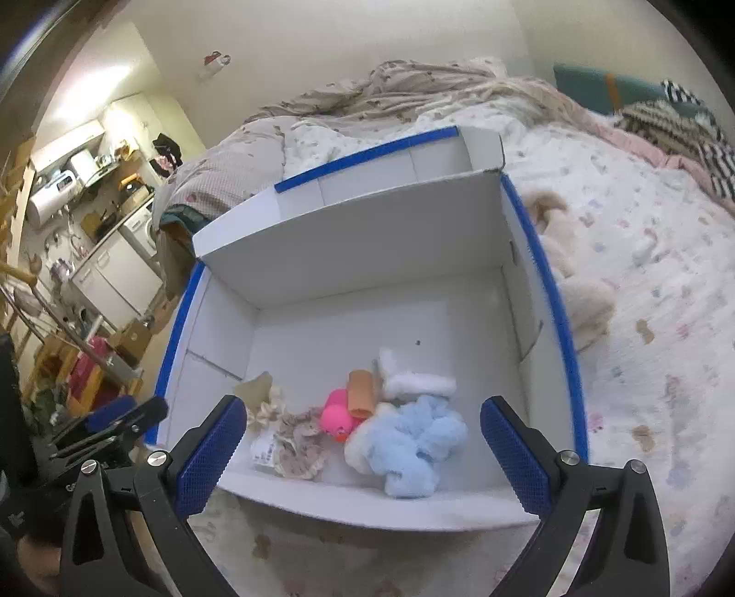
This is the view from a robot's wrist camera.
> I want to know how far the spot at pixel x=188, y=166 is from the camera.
70.4 centimetres
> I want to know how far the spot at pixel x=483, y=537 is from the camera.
15.6 centimetres
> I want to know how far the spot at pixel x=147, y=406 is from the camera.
14.8 centimetres
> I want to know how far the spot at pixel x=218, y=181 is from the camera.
54.9 centimetres
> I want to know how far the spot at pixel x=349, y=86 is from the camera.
108.7 centimetres
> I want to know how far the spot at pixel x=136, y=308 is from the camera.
197.3 centimetres
